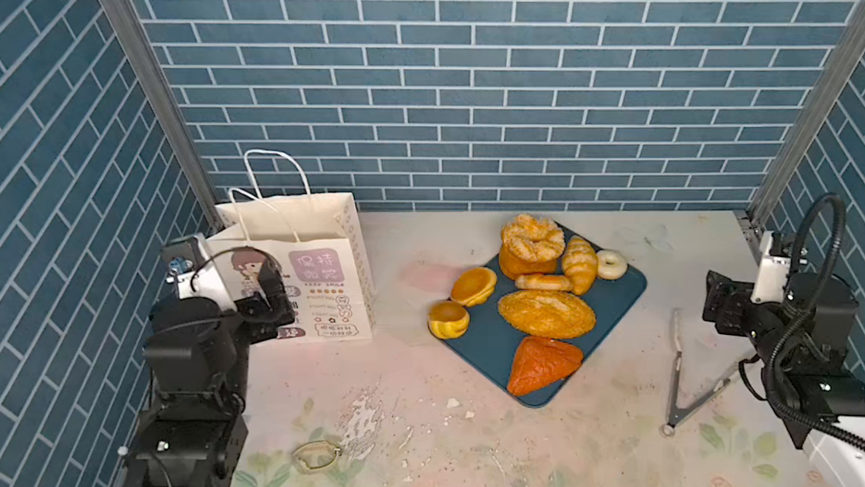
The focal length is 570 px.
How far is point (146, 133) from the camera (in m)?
1.03
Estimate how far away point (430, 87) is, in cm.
103.8
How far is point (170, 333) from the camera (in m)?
0.49
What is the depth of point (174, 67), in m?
1.02
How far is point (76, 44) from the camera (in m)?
0.84
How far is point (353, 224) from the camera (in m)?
0.94
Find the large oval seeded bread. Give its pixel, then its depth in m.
(523, 312), 1.019 m
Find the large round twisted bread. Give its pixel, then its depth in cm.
(524, 235), 112.0 cm
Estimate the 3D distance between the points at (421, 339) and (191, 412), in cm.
55.2
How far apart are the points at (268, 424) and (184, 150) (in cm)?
57.8
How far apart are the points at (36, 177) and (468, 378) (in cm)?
69.4
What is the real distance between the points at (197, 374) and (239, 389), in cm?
6.8
